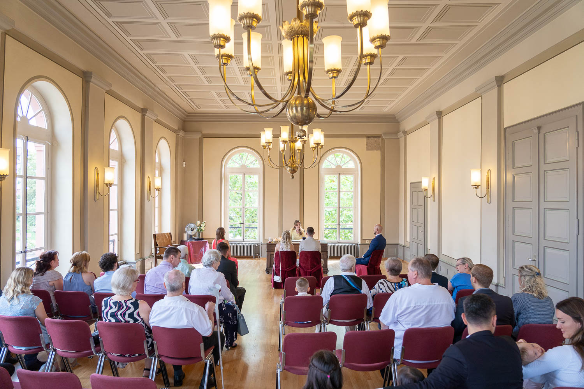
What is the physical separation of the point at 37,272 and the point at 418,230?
27.2ft

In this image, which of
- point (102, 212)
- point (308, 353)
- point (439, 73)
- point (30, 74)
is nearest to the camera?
point (308, 353)

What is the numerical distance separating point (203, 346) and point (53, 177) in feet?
13.1

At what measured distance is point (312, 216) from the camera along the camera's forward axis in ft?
37.5

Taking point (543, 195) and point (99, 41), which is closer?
point (543, 195)

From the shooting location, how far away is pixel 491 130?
20.3 feet

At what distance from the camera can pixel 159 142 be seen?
9.86m

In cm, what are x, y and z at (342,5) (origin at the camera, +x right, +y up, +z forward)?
(64, 243, 484)

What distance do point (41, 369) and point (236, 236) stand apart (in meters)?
8.38

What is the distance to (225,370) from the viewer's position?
3719 millimetres

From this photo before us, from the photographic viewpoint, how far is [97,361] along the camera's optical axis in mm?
3752

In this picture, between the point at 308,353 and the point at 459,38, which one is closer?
the point at 308,353

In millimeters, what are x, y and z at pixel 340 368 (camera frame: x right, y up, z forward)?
(213, -767, 1650)

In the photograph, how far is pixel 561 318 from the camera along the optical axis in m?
2.07

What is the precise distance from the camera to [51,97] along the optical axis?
17.0 feet

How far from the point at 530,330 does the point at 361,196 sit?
8771 mm

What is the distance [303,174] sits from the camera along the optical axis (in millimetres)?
11359

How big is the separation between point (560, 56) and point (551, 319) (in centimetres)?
339

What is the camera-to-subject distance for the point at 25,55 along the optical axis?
4.42 meters

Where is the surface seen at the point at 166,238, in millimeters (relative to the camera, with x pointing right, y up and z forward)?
(-3203, -1131, 9617)

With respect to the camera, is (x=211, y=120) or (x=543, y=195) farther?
(x=211, y=120)

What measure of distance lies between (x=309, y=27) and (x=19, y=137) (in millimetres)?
4324

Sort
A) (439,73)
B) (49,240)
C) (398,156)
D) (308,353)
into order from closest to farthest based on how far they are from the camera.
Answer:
(308,353), (49,240), (439,73), (398,156)
